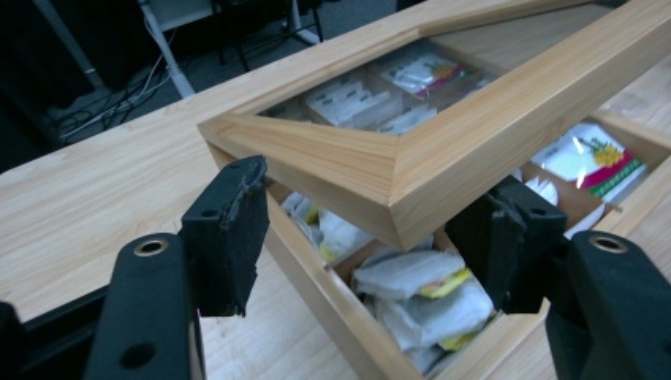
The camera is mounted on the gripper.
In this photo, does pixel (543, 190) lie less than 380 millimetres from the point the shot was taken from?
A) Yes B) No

A

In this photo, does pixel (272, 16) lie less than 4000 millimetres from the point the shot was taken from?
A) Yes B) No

A

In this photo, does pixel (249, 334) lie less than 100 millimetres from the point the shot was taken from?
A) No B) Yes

A

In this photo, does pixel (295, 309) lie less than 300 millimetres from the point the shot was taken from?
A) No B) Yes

B

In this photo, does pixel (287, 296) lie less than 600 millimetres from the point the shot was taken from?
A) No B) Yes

B

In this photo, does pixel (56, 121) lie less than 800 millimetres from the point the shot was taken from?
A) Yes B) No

B

